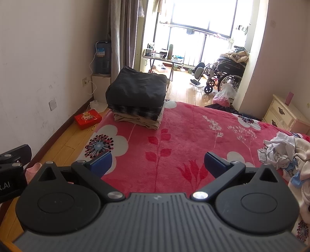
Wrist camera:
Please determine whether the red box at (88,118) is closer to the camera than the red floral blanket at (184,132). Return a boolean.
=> false
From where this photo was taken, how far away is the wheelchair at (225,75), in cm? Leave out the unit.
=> 207.1
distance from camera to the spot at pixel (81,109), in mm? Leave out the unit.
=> 1475
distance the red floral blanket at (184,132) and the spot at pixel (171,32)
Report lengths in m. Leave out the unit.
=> 3.001
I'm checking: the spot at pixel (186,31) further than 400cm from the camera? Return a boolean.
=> false
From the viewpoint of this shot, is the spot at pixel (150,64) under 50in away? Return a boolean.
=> false
